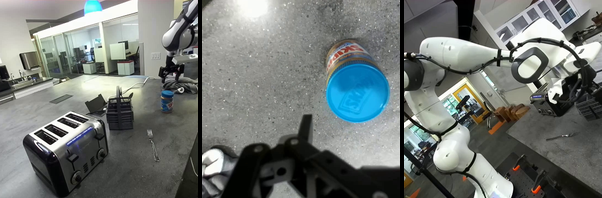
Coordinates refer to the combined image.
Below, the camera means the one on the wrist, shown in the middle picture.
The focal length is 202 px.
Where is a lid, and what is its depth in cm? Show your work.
Location: (358, 93)
Edges: (336, 115), (378, 69)
Size in the image = √((378 − 336)² + (115 − 69)²) = 62 px
True size ≈ 7.1 cm
Depth = focal length × true size ÷ size in the image = 202 × 7.1 ÷ 62 = 23.1 cm
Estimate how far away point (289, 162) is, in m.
0.112
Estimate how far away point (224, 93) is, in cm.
37.0
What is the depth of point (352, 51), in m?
0.269
